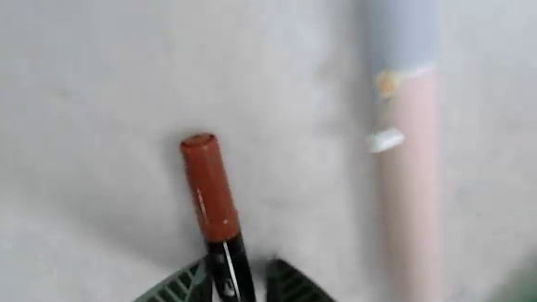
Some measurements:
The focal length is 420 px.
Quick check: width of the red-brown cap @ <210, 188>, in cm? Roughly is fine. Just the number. 1
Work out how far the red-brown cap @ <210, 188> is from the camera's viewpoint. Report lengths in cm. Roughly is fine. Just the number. 12
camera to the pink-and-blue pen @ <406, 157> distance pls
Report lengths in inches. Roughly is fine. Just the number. 5
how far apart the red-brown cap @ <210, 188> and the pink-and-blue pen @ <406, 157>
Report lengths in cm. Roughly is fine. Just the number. 5
